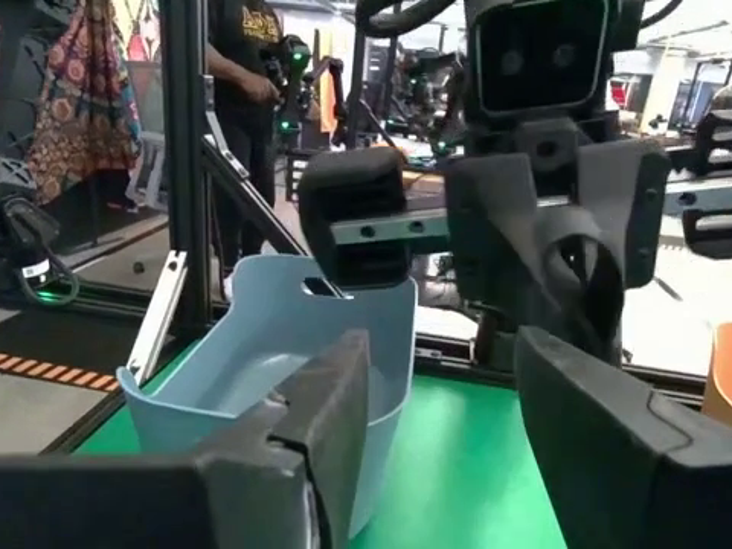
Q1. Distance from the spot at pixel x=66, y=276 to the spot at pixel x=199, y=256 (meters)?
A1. 0.237 m.

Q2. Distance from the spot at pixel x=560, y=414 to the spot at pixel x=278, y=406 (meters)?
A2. 0.046 m.

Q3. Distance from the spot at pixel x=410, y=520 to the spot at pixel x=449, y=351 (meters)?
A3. 0.251 m.

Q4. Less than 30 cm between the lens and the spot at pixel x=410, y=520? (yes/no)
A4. No.

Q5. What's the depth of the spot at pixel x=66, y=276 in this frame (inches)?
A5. 26.3 in.

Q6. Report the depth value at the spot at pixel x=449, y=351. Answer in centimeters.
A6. 59.1 cm.

